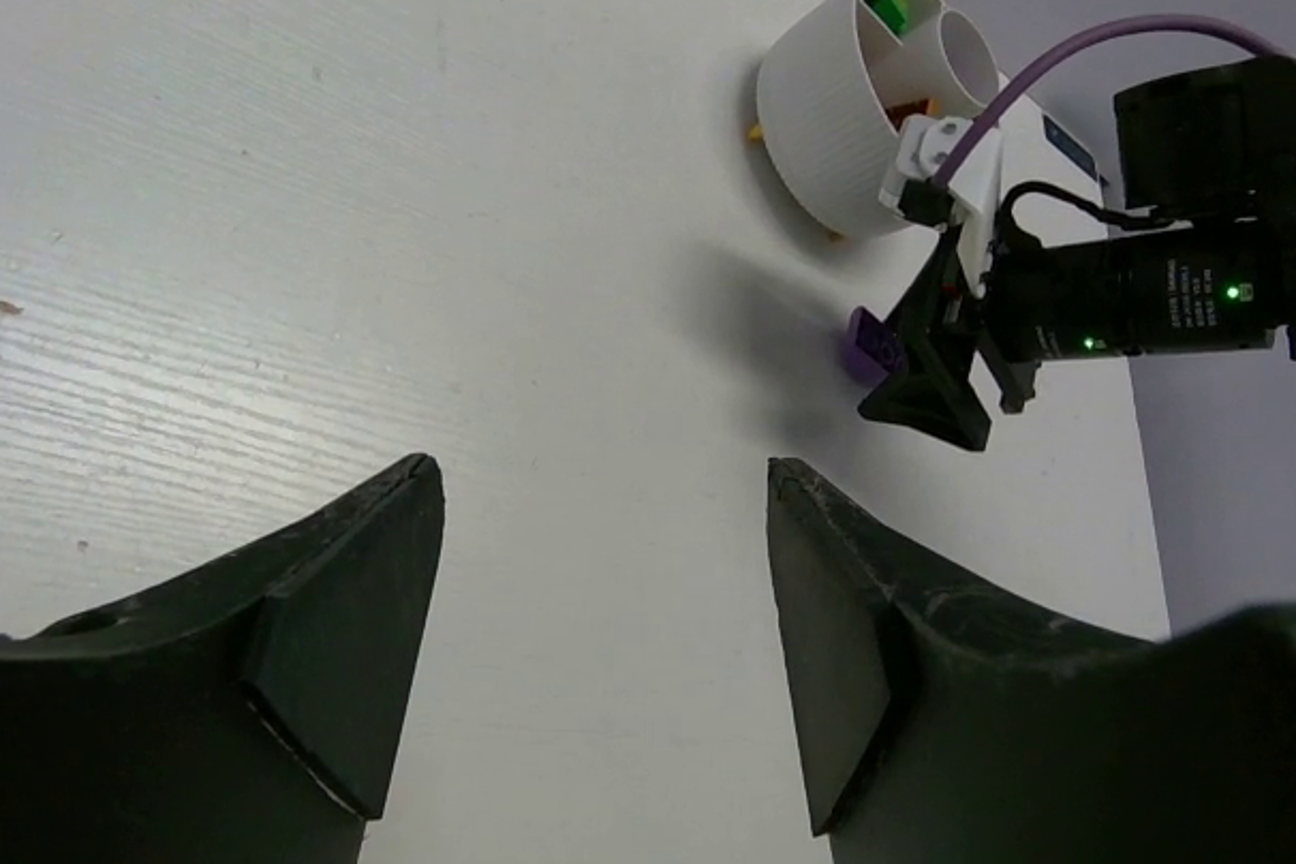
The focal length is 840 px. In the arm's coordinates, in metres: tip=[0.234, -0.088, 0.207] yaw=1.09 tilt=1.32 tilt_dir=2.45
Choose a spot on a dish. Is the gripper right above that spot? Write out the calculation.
Dish: pixel (830, 127)
Going straight down, the gripper lands at: (263, 582)
Offset right in the image ≈ 0.245 m
Offset up in the image ≈ 0.263 m
Image right, in the arm's axes = (cos(yaw), sin(yaw)) = (cos(1.09), sin(1.09)) = (0.462, 0.887)
Image up, in the arm's axes = (-sin(yaw), cos(yaw)) = (-0.887, 0.462)
Move = offset right * image right + offset up * image up = 0.245 * (0.462, 0.887) + 0.263 * (-0.887, 0.462) = (-0.120, 0.339) m
Target = tip + move = (0.234, -0.088) + (-0.120, 0.339) = (0.114, 0.251) m
Length of the move = sqrt((-0.120)^2 + 0.339^2) = 0.360 m
Lined up (within 0.02 m)? 0.360 >= 0.02, so no
